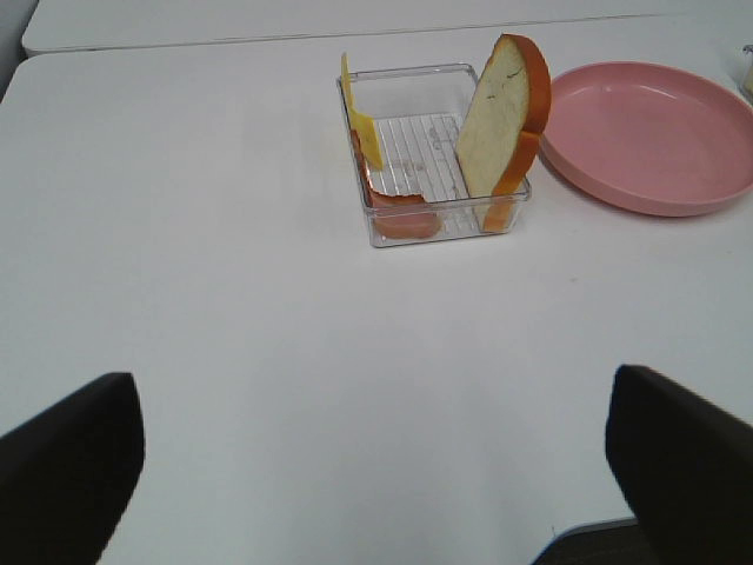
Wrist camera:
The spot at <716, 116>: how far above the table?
It's 19 mm up.
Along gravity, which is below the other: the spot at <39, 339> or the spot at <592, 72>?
It's the spot at <39, 339>.
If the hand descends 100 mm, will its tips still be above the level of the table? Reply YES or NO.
YES
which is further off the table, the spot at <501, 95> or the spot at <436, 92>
It's the spot at <501, 95>.
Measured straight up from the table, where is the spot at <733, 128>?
Its height is 22 mm.
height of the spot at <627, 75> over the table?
Its height is 22 mm.
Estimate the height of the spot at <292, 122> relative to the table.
Its height is 0 mm.
